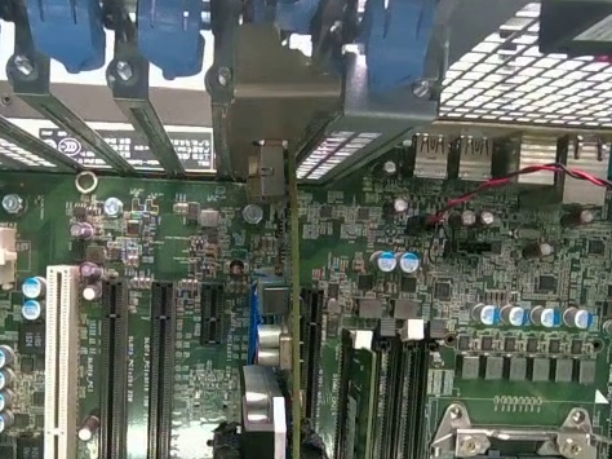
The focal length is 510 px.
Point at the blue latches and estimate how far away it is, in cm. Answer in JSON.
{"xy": [171, 25], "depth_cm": 9.0}
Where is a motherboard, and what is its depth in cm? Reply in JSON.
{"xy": [153, 233], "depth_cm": 21.3}
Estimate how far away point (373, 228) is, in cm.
21.6
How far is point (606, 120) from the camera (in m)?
0.172
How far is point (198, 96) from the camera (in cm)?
10.9
